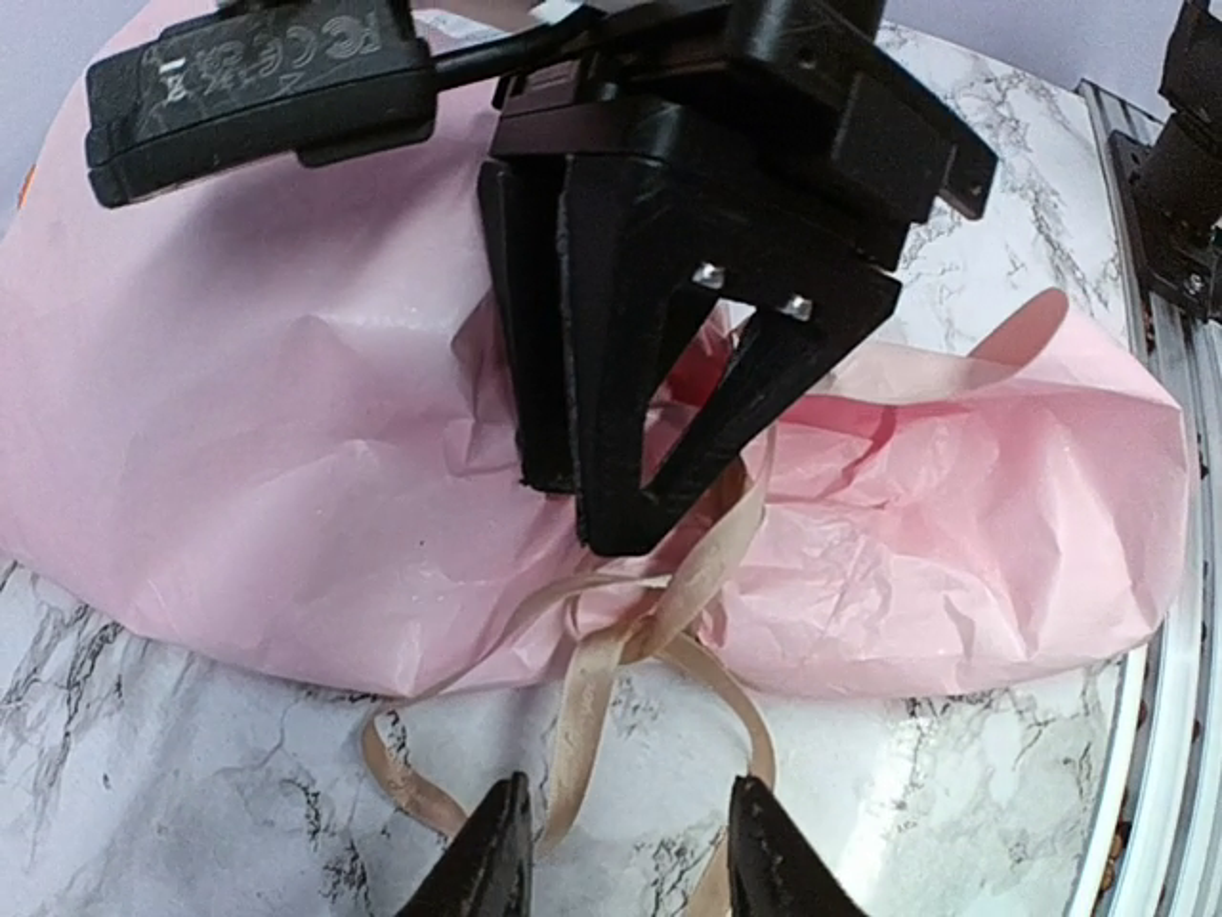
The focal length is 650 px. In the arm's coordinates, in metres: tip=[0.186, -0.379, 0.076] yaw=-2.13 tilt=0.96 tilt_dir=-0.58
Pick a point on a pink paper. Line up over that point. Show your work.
Pink paper: at (260, 459)
Spot straight below the gripper: (623, 810)
Gap right in the picture ~ -0.087 m
Gap up in the picture ~ 0.071 m
Picture right, in the arm's axes = (cos(yaw), sin(yaw)) = (cos(-2.13), sin(-2.13)) = (-0.531, -0.848)
Picture up, in the arm's axes = (-sin(yaw), cos(yaw)) = (0.848, -0.531)
Move = gap right * picture right + gap up * picture up = -0.087 * (-0.531, -0.848) + 0.071 * (0.848, -0.531) = (0.106, 0.036) m
Target = tip + move = (0.186, -0.379) + (0.106, 0.036) = (0.292, -0.343) m
Distance to move = sqrt(0.106**2 + 0.036**2) = 0.112 m
Already lined up (within 0.02 m)? 0.112 >= 0.02, so no
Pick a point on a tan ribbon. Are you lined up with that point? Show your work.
Tan ribbon: at (659, 635)
Spot straight below the gripper: (623, 810)
Gap right in the picture ~ 0.007 m
Gap up in the picture ~ 0.036 m
Picture right, in the arm's axes = (cos(yaw), sin(yaw)) = (cos(-2.13), sin(-2.13)) = (-0.531, -0.848)
Picture up, in the arm's axes = (-sin(yaw), cos(yaw)) = (0.848, -0.531)
Move = gap right * picture right + gap up * picture up = 0.007 * (-0.531, -0.848) + 0.036 * (0.848, -0.531) = (0.027, -0.025) m
Target = tip + move = (0.186, -0.379) + (0.027, -0.025) = (0.213, -0.404) m
Distance to move = sqrt(0.027**2 + (-0.025)**2) = 0.037 m
Lined up (within 0.02 m)? 0.037 >= 0.02, so no
